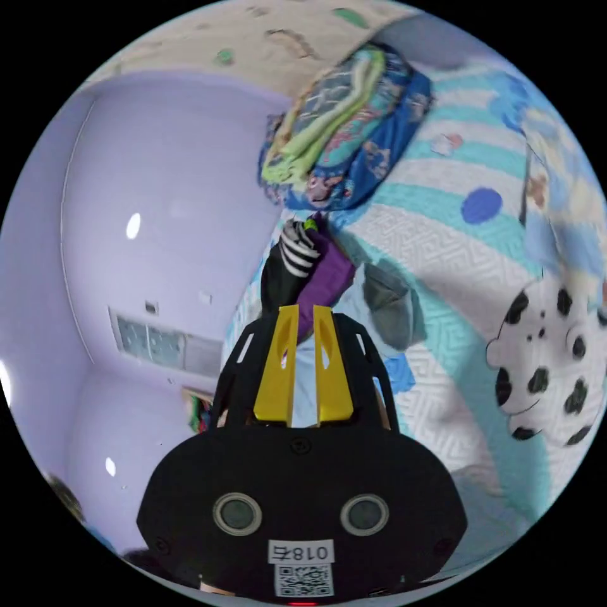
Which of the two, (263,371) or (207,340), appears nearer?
(263,371)

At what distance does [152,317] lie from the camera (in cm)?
135.6

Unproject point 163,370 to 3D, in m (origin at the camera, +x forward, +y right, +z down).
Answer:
(1.865, -1.919, 0.814)

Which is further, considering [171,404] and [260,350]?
[171,404]

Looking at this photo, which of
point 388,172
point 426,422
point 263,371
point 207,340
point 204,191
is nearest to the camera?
point 263,371

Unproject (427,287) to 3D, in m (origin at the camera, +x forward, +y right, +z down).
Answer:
(0.203, 0.161, -0.029)

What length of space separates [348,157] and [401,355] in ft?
1.22

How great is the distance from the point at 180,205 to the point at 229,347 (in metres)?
1.14

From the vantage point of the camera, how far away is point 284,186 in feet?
2.02

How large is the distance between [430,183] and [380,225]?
0.13 m

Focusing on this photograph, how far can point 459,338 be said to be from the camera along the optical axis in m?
0.15

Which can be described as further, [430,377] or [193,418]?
[193,418]

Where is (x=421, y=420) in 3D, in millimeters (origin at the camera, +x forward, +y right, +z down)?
(158, 135, 129)

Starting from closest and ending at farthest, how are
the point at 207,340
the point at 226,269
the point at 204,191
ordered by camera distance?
1. the point at 204,191
2. the point at 226,269
3. the point at 207,340

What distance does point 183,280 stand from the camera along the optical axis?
123.0cm

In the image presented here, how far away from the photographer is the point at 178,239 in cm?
102.7

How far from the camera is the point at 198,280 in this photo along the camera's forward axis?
1.26m

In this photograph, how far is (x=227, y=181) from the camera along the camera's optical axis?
90.0cm

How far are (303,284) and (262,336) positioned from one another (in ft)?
0.92

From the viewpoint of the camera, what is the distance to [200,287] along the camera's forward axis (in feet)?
4.30

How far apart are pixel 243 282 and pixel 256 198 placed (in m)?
0.66

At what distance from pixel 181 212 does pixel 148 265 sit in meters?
0.52

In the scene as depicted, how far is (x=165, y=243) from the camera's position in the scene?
1011 millimetres
